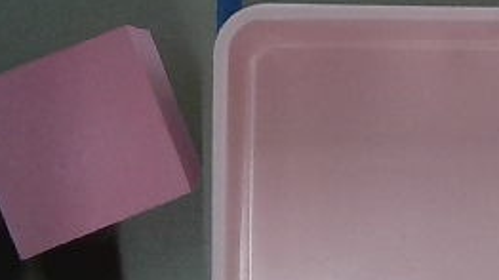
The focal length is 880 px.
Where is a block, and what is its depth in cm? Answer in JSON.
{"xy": [82, 138], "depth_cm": 29.1}
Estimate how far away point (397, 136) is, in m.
0.357
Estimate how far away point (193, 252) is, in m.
0.352
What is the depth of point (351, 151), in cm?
35.6
